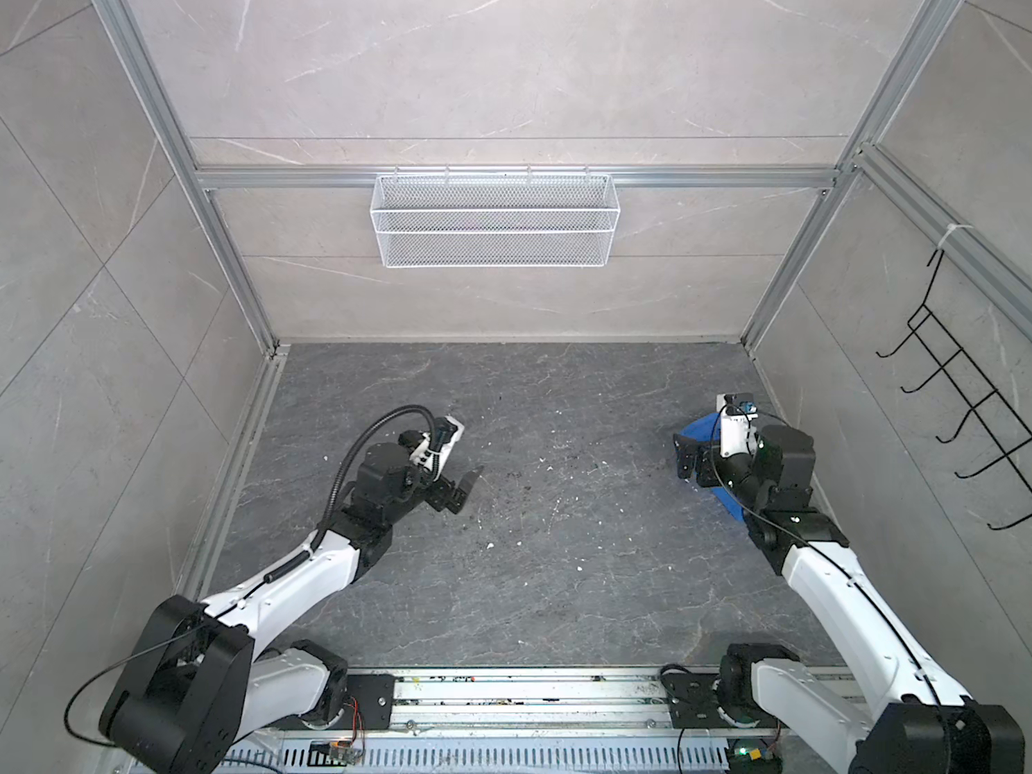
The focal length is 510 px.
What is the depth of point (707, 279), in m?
1.139
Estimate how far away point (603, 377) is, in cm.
116.6
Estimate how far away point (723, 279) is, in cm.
113.7
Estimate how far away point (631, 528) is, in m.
0.932
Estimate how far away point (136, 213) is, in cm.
81.2
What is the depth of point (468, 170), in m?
0.926
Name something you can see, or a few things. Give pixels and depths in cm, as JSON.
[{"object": "white wire mesh basket", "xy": [413, 229], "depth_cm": 95.9}]
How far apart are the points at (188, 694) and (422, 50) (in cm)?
87.6
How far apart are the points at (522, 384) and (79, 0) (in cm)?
95.1
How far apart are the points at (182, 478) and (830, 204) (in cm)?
132.4
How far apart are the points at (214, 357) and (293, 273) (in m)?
0.245
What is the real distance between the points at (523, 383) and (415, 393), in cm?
24.8
